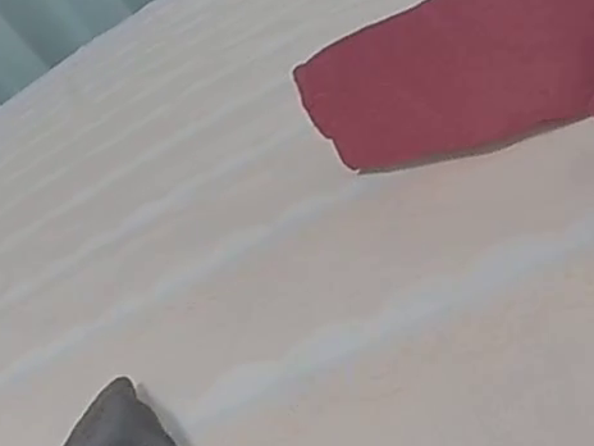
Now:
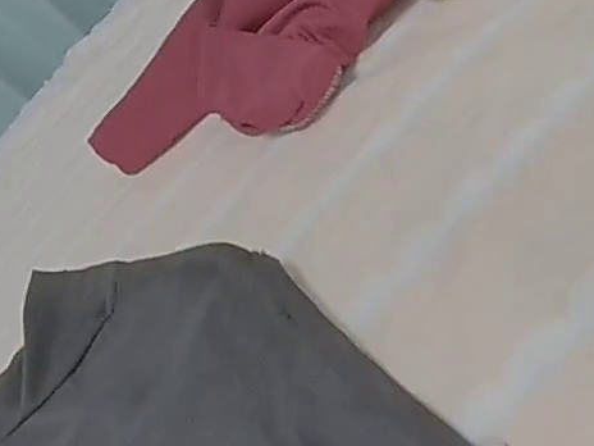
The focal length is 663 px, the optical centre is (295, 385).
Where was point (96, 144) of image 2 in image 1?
[307, 80]
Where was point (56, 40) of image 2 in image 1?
out of view
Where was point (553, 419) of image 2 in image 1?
out of view
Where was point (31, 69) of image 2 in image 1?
out of view
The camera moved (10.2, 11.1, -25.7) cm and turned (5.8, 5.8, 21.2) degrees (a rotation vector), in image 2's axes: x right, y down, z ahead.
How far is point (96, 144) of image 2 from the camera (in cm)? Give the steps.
In image 1: (307, 80)
Lens distortion: too large to triangulate
Depth ≈ 47.3 cm
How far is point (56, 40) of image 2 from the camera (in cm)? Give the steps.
In image 1: out of view, so can't triangulate
Depth ≈ 135.9 cm
